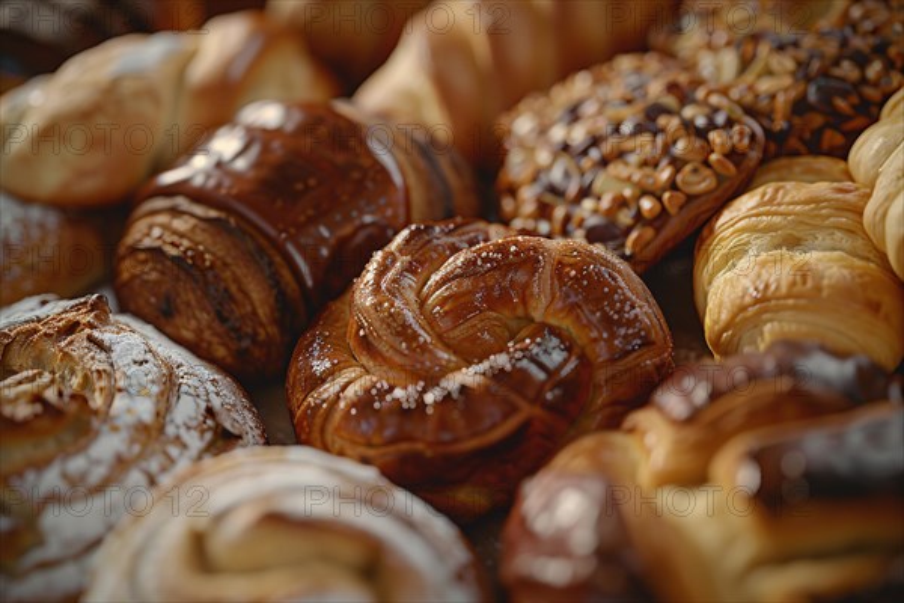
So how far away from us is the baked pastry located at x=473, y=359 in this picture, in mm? 363 millimeters
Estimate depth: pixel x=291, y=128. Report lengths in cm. 43.3 centimeters
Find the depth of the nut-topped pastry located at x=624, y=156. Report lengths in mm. 428 millimeters
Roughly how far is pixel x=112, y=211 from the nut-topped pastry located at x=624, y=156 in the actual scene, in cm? 19.7 centimeters
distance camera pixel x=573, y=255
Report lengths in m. 0.372 meters
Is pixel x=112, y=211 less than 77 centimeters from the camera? yes
